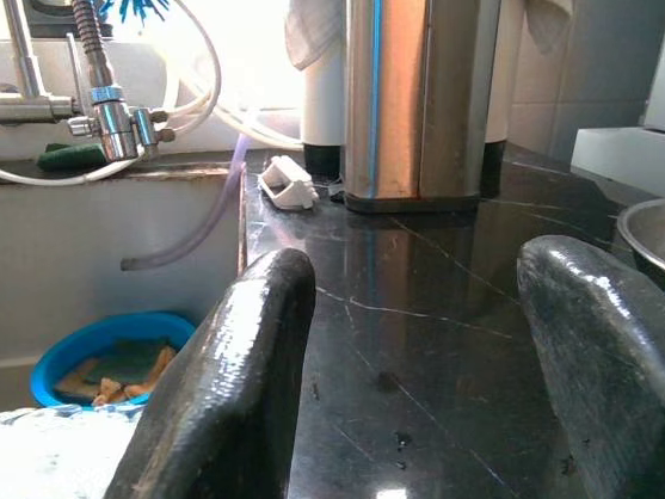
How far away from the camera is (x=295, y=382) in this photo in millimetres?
78

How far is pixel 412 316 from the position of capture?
22.2 centimetres

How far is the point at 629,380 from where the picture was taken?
0.201ft

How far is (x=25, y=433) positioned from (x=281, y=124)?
463 millimetres

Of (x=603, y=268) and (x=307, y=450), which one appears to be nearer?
(x=603, y=268)

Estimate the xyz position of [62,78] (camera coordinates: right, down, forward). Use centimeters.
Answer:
(-27.5, -17.4, 48.5)

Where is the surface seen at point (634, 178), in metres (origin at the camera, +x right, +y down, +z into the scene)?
(0.296, -0.070, 0.463)

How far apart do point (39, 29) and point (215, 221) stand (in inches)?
10.16

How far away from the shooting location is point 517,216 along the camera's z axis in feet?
1.143

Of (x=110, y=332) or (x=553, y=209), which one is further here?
(x=110, y=332)

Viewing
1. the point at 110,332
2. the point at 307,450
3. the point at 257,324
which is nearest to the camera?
the point at 257,324

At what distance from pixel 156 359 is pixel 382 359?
391mm

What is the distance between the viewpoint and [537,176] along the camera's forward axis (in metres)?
0.444

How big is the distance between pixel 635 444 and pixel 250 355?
0.051 metres

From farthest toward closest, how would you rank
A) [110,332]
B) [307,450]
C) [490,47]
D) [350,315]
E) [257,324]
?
[110,332] → [490,47] → [350,315] → [307,450] → [257,324]

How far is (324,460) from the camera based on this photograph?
0.475 feet

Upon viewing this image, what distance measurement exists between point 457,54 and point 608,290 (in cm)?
29.3

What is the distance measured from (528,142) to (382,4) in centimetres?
38.3

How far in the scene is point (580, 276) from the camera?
0.248 ft

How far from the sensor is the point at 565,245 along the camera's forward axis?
8.4 cm

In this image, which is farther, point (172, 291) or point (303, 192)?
point (172, 291)

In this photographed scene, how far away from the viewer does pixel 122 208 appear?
508 millimetres

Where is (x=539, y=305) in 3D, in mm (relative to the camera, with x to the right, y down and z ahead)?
(37, 10, 86)
